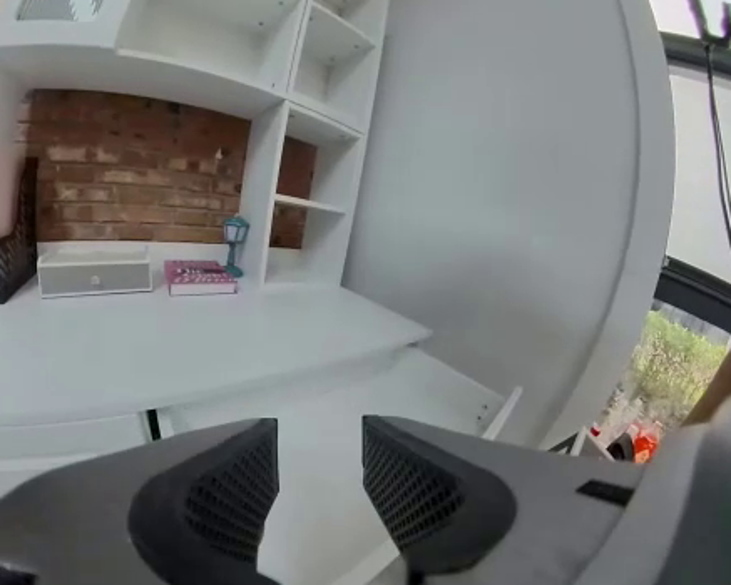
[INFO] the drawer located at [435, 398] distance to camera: 52.9 centimeters
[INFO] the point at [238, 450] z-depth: 7.2 centimeters
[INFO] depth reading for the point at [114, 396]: 18.2 centimeters
